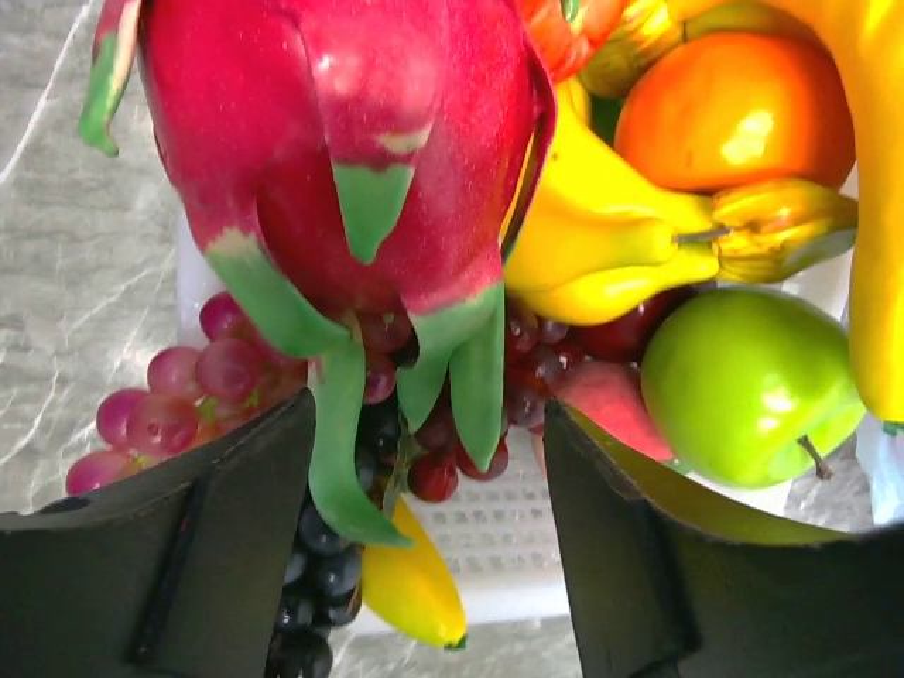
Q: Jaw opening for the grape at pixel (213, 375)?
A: I'd put it at 1.8 centimetres.
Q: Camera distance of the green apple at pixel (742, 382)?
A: 19.6 centimetres, roughly.
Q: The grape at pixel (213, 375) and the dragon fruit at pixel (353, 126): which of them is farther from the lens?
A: The grape is the more distant one.
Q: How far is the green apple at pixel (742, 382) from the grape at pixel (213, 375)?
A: It comes to 17.6 centimetres.
